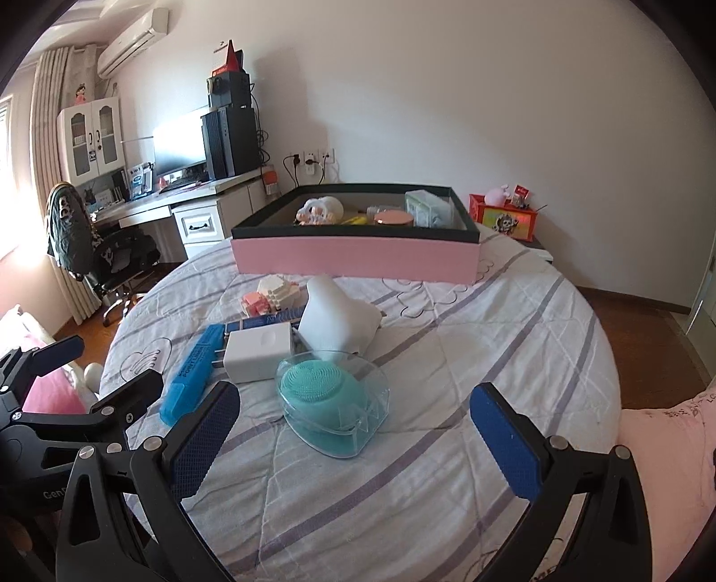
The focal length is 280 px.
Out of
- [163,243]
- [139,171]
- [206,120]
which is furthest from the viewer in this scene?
[163,243]

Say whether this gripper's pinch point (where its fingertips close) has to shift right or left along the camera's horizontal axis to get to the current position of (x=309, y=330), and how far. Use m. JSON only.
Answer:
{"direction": "left", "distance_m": 0.030}

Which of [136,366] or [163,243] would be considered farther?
[163,243]

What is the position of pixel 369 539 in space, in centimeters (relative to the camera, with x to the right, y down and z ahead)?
(0.8, 10.9, 9.5)

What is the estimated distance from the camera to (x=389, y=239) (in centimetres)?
26.9

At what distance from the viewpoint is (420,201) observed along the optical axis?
0.339 meters

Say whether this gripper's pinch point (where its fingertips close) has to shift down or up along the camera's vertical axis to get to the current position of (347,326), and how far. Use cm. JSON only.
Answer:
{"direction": "up", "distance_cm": 2.4}

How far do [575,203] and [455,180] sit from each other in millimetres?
780

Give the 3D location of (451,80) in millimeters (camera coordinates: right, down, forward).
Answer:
(498, -1140, 971)

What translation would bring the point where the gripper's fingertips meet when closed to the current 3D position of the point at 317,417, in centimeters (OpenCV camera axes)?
(-1.9, 2.1, 0.5)

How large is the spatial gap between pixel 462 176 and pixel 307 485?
1501mm

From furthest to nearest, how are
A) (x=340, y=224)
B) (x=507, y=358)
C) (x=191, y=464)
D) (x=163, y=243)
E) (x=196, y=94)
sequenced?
1. (x=163, y=243)
2. (x=196, y=94)
3. (x=340, y=224)
4. (x=507, y=358)
5. (x=191, y=464)

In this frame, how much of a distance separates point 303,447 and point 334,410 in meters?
0.032

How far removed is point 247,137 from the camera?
1167mm

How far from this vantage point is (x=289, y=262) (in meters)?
0.306

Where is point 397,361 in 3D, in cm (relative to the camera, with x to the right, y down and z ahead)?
(3.2, 3.9, 19.5)

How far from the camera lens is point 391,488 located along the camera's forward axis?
0.387 ft

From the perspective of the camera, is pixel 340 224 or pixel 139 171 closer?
pixel 340 224

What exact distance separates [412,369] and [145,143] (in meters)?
2.441

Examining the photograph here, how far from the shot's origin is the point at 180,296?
0.284 metres

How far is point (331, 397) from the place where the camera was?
5.61 inches

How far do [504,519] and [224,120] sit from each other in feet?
4.887

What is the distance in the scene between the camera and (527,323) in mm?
213

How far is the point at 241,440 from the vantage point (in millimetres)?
142

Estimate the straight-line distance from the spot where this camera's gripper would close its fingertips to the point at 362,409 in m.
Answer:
0.023

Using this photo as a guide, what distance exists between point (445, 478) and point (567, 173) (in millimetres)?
1720

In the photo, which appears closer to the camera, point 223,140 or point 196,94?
point 223,140
